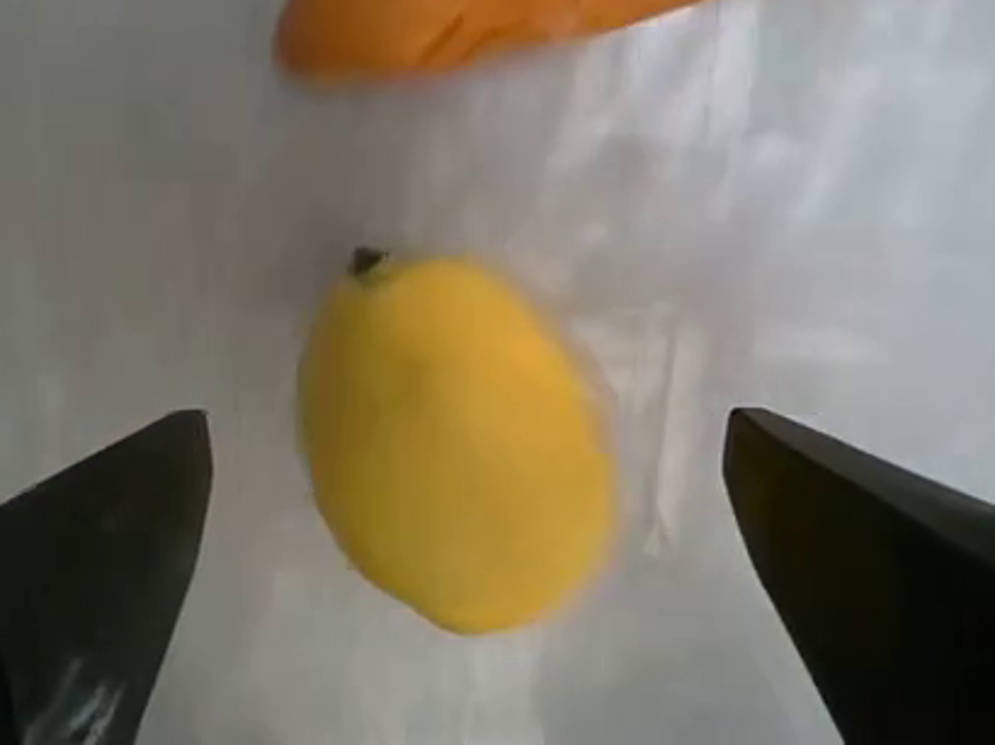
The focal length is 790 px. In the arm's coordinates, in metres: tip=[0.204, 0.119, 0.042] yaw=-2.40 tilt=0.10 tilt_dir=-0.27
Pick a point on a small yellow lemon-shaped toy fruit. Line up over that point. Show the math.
Small yellow lemon-shaped toy fruit: pixel (455, 447)
Going straight down, the gripper lands at: (463, 414)
Offset right in the picture ≈ -0.001 m
Offset up in the picture ≈ -0.006 m
Picture right, in the arm's axes = (cos(yaw), sin(yaw)) = (cos(-2.40), sin(-2.40)) = (-0.737, -0.675)
Picture up, in the arm's axes = (-sin(yaw), cos(yaw)) = (0.675, -0.737)
Move = offset right × picture right + offset up × picture up = -0.001 × (-0.737, -0.675) + (-0.006) × (0.675, -0.737) = (-0.003, 0.005) m
Goal = tip + move = (0.204, 0.119) + (-0.003, 0.005) = (0.201, 0.124) m
Length of the move = √((-0.003)² + 0.005²) = 0.006 m
Lined up already (within 0.02 m)? 0.006 < 0.02, so yes
